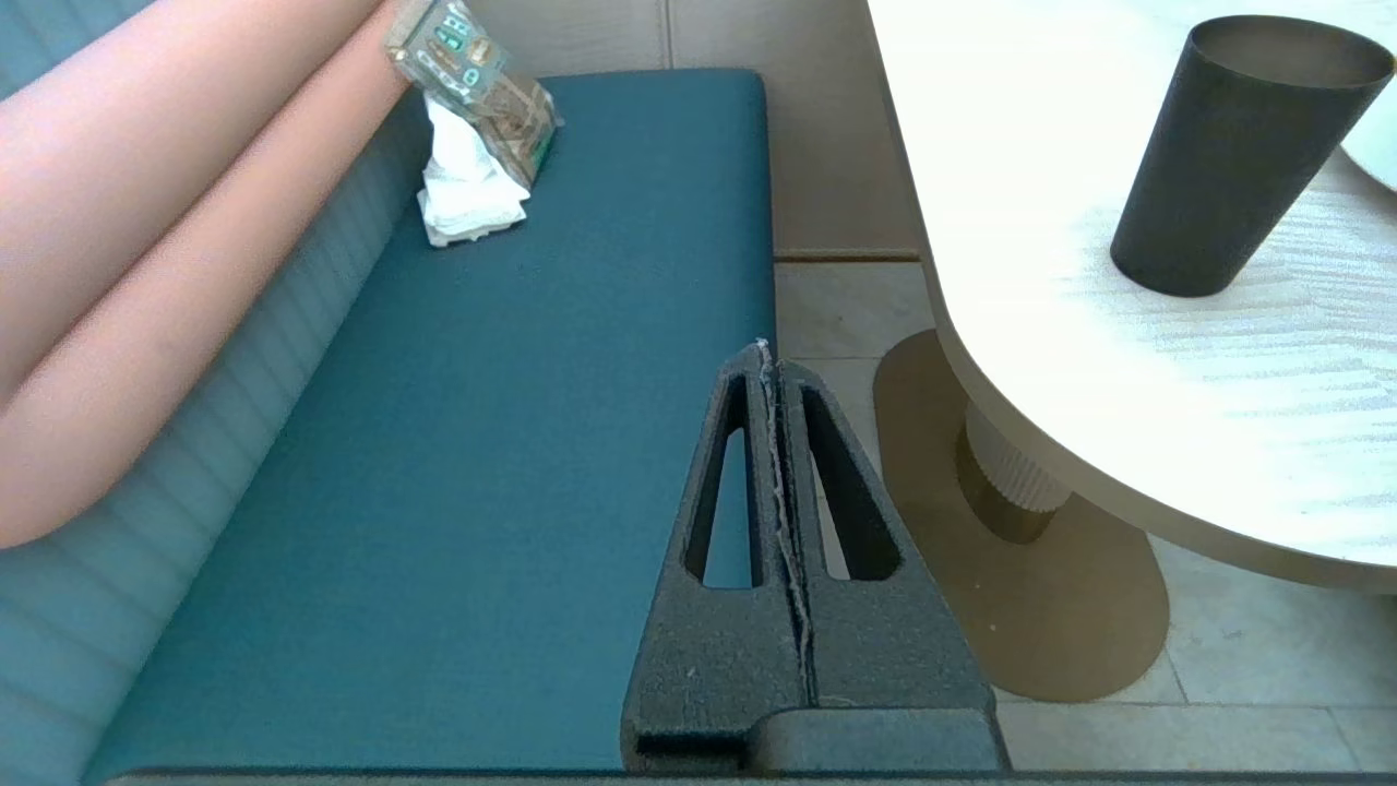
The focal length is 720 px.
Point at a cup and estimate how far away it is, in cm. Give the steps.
Location: (1232, 153)
Edges: (1167, 92), (1298, 195)
Size in the image = sqrt((1298 - 1167)^2 + (195 - 92)^2) = 167 px
True size ≈ 7.8 cm
Distance from the camera = focal length * true size / size in the image = 720 * 7.8 / 167 = 33.6 cm
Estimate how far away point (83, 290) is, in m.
0.494
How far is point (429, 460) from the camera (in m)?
0.703
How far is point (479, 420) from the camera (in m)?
0.736
